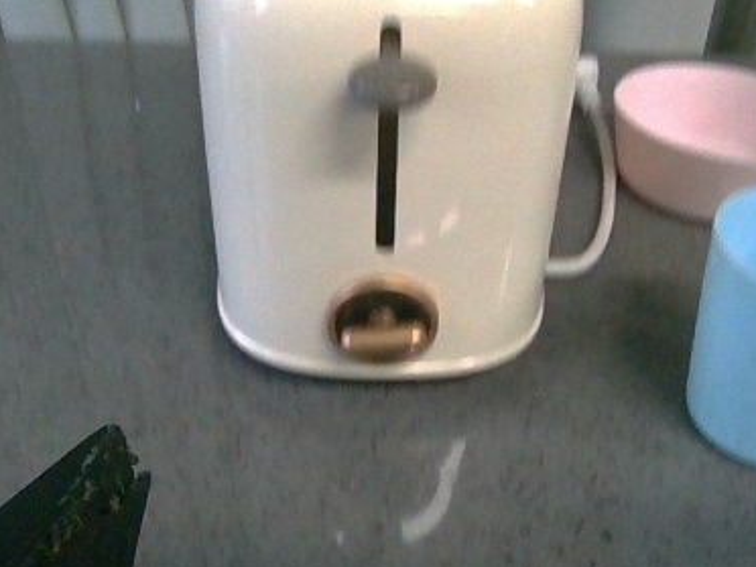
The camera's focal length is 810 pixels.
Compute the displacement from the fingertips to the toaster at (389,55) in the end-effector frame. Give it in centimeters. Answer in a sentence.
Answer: The move that takes the tool tip to the toaster at (389,55), in its own frame, is 0.8 centimetres to the left, 0.7 centimetres up and 14.7 centimetres forward.
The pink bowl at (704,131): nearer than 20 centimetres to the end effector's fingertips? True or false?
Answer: False
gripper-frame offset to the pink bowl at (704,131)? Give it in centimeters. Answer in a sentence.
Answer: Using the gripper's own axes, the move from the fingertips to the pink bowl at (704,131) is 18.2 centimetres to the right, 10.2 centimetres down and 38.1 centimetres forward.
